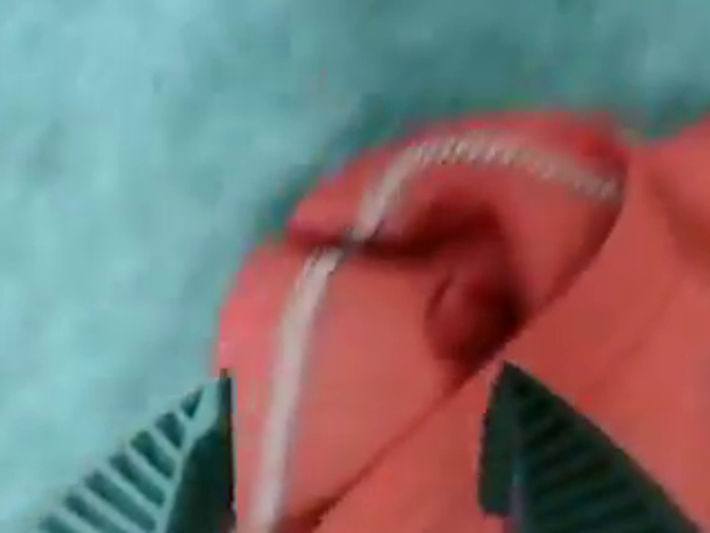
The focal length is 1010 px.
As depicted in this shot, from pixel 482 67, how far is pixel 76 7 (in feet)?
0.23

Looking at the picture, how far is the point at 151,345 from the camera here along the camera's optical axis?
18.8cm

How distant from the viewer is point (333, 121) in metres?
0.18

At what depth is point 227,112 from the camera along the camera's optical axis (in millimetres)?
178

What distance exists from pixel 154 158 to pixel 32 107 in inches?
0.91

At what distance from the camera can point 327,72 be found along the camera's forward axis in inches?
6.99

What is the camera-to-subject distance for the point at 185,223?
182 millimetres

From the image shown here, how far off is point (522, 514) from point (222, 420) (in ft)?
0.12

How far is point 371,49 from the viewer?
17.7 centimetres

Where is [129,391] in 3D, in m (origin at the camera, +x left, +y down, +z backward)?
(0.043, 0.024, -0.190)

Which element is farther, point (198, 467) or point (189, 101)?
point (189, 101)

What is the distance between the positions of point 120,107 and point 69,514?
3.65 inches

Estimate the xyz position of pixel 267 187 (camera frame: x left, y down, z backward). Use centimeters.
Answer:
(1.6, -1.4, -18.2)

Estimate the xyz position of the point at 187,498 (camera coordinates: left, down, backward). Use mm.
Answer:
(18, 24, -106)

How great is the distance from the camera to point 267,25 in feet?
0.57

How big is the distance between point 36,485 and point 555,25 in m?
0.13

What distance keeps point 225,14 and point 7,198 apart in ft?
0.17

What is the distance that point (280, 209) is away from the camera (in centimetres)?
18.3

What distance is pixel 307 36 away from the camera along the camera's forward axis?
0.18m

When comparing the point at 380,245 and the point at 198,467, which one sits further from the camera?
the point at 380,245
